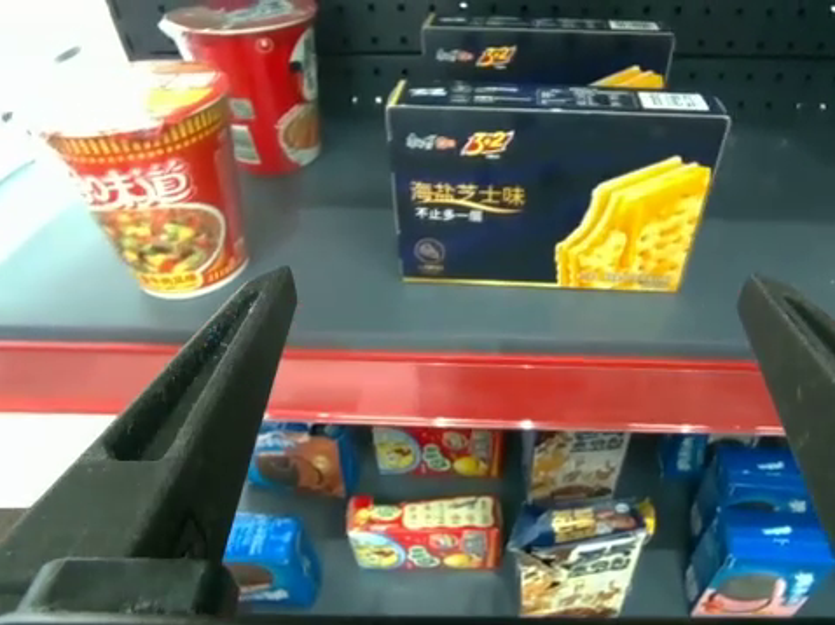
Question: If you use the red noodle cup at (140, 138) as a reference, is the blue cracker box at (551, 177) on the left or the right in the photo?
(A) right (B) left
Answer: (A) right

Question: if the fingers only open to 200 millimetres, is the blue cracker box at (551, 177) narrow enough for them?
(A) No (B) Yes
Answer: (B) Yes

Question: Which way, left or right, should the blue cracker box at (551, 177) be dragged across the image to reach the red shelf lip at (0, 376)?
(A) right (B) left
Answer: (B) left

